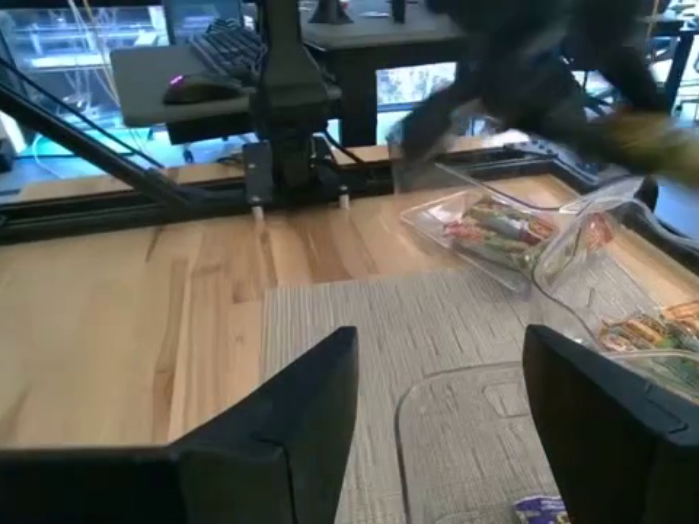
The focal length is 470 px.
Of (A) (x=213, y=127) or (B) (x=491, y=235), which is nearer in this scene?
(B) (x=491, y=235)

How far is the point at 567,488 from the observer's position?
8.0 cm

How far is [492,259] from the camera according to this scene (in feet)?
1.537

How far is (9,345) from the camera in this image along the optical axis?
41.8cm

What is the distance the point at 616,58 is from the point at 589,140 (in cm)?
4.0

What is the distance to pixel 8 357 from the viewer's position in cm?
40.6

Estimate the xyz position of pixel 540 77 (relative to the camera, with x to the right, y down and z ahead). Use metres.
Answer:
(0.090, -0.087, 0.215)

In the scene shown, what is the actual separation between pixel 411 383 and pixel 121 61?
0.936m

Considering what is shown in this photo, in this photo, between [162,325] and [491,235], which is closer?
[162,325]

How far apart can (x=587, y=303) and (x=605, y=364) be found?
38.0cm

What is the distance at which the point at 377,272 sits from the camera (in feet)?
1.559

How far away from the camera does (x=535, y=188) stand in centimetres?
62.1

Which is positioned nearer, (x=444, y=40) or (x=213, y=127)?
(x=213, y=127)

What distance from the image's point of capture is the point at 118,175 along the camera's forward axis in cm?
54.3

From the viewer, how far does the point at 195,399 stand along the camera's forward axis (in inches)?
13.96

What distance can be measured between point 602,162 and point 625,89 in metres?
0.036

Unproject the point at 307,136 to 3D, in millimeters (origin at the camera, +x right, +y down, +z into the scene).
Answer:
(-48, -150, 572)

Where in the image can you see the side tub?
[682,351]
